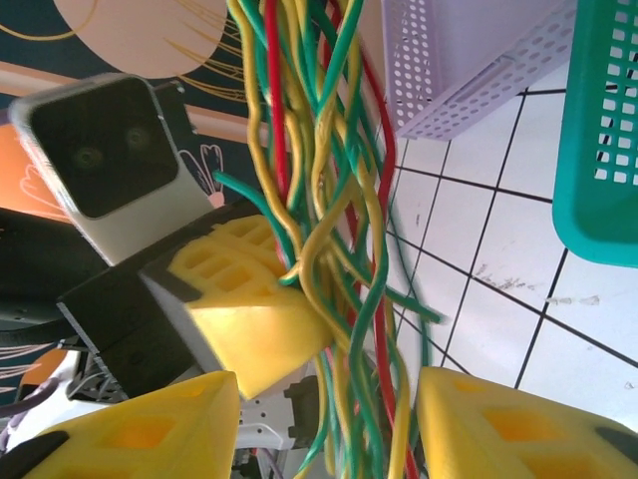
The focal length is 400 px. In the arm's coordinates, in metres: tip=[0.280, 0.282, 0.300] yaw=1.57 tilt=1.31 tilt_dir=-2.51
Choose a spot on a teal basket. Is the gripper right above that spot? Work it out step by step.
Teal basket: at (596, 174)
Where the gripper would land: (363, 389)
Offset right in the image ~ -0.027 m, after correcting for the viewing angle (in raw pixels, the point is right of the landing spot)
Offset up in the image ~ 0.130 m
Image right, in the arm's axes = (cos(yaw), sin(yaw)) = (cos(1.57), sin(1.57)) = (0.001, 1.000)
Image up, in the arm's axes = (-sin(yaw), cos(yaw)) = (-1.000, 0.001)
Move = offset right * image right + offset up * image up = -0.027 * (0.001, 1.000) + 0.130 * (-1.000, 0.001) = (-0.130, -0.027) m
Target = tip + move = (0.280, 0.282) + (-0.130, -0.027) = (0.150, 0.255) m
Length of the move = sqrt((-0.130)**2 + (-0.027)**2) = 0.133 m
Lined up (within 0.02 m)? 0.133 >= 0.02, so no
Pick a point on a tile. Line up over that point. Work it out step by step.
Tile: at (572, 373)
Where the gripper would land: (363, 389)
Offset right in the image ~ -0.141 m, after correcting for the viewing angle (in raw pixels, the point is right of the landing spot)
Offset up in the image ~ 0.027 m
Image right, in the arm's axes = (cos(yaw), sin(yaw)) = (cos(1.57), sin(1.57)) = (0.001, 1.000)
Image up, in the arm's axes = (-sin(yaw), cos(yaw)) = (-1.000, 0.001)
Move = offset right * image right + offset up * image up = -0.141 * (0.001, 1.000) + 0.027 * (-1.000, 0.001) = (-0.027, -0.141) m
Target = tip + move = (0.280, 0.282) + (-0.027, -0.141) = (0.253, 0.141) m
Length of the move = sqrt((-0.027)**2 + (-0.141)**2) = 0.144 m
Lined up before moving (within 0.02 m)? 0.144 >= 0.02, so no
